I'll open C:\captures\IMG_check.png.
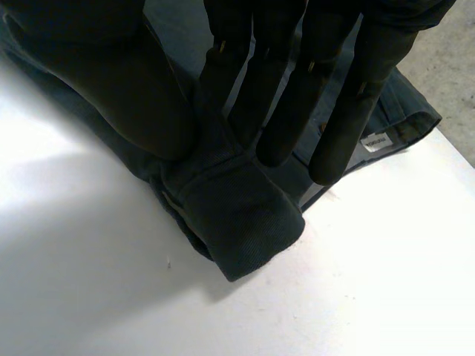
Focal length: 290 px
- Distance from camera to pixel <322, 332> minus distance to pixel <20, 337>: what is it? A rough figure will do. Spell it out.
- Fifty-three millimetres
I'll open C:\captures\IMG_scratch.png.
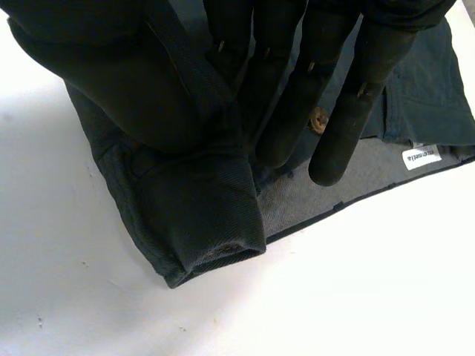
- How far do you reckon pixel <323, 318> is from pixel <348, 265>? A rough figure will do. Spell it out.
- Thirty-seven millimetres
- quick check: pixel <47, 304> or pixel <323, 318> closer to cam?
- Pixel <47, 304>
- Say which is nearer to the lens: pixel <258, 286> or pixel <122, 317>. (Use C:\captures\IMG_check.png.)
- Pixel <122, 317>
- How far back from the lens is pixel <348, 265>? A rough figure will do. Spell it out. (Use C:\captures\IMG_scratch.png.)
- One hundred eighty-one millimetres
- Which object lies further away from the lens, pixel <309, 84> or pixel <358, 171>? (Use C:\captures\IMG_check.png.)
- Pixel <358, 171>
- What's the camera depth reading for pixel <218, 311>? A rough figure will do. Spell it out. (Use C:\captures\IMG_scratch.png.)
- One hundred thirty-eight millimetres
